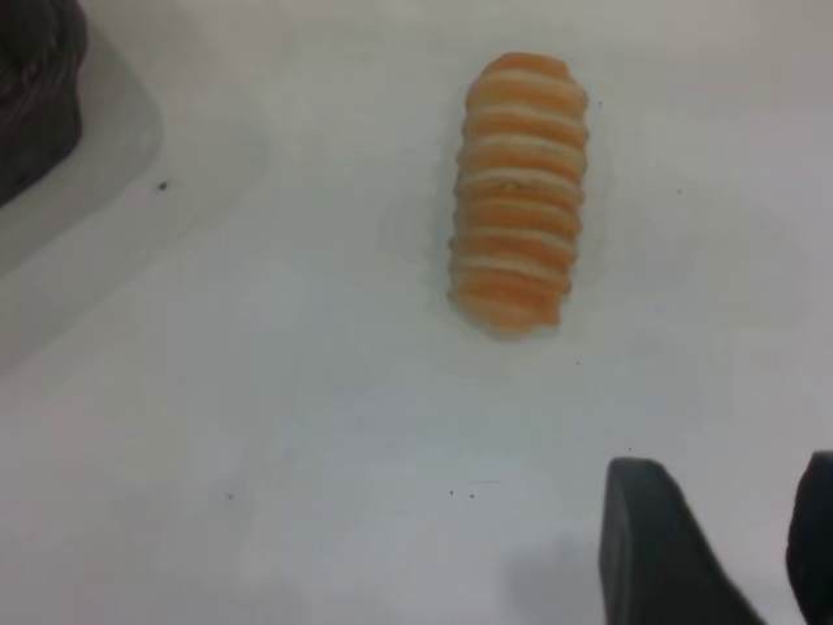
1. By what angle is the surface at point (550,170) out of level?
20 deg.
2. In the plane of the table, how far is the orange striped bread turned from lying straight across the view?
85 deg.
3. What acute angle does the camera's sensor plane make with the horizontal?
18 deg.
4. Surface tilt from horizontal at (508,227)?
4 deg.
